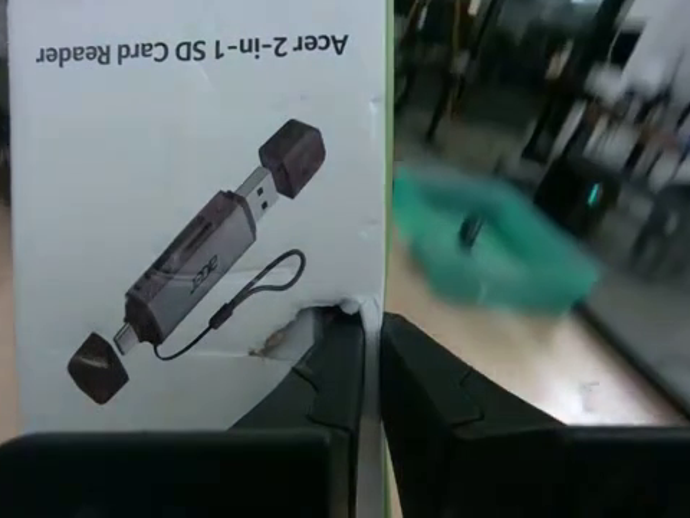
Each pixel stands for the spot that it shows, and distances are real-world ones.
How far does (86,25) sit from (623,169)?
3.800 meters

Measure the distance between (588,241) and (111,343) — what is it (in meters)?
3.688

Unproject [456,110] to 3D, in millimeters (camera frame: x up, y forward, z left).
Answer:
(1364, 4303, -1018)

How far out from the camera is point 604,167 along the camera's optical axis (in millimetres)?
3281

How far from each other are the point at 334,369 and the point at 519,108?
4451 mm

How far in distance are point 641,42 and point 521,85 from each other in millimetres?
885

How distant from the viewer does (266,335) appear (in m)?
0.102

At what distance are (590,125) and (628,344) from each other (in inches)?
145.08

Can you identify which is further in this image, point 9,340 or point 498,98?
point 498,98

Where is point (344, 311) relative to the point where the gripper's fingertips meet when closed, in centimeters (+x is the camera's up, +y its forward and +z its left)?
(0.6, -1.0, 0.8)

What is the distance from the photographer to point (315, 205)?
0.100m

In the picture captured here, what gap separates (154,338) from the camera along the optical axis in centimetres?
10.3

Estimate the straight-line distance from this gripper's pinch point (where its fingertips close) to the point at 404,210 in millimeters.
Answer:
522

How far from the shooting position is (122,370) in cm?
10.3

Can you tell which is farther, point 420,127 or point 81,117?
point 420,127

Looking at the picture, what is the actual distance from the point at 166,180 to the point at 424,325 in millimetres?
386

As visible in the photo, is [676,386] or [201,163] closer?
[201,163]

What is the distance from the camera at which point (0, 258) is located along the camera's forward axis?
36.8 centimetres

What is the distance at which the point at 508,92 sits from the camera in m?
4.062

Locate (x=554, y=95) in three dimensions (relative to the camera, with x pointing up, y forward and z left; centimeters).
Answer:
(135.1, 389.2, -172.9)

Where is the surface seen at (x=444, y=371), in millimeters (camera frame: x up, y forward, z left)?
(-18, 76, -16)

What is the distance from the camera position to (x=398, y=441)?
88mm

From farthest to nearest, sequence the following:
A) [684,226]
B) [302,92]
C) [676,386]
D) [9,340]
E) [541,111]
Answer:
1. [541,111]
2. [684,226]
3. [676,386]
4. [9,340]
5. [302,92]

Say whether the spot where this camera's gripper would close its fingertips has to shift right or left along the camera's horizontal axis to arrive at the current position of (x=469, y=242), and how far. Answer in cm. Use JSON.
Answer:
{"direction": "right", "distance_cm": 14.0}

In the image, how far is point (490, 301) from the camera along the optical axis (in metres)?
0.517

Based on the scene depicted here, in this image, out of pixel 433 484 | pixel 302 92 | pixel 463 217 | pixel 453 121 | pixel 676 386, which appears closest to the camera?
pixel 433 484

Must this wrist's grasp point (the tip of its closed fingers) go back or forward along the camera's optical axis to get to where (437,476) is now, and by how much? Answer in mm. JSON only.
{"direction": "back", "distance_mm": 41}
